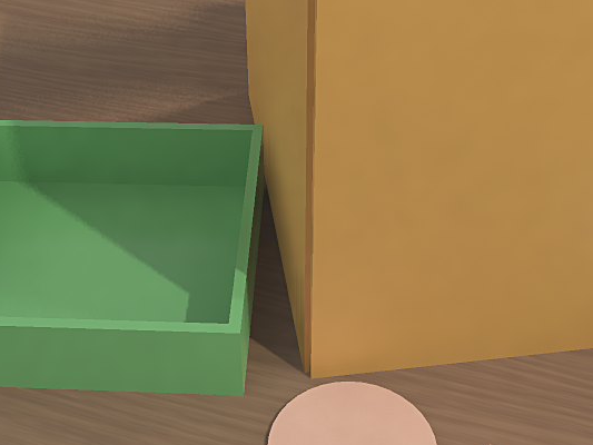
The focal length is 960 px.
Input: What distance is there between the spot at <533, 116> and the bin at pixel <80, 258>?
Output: 35.0 cm.
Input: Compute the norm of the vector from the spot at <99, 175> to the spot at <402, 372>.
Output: 29.5 cm.
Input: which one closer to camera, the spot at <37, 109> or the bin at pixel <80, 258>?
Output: The bin at pixel <80, 258>.
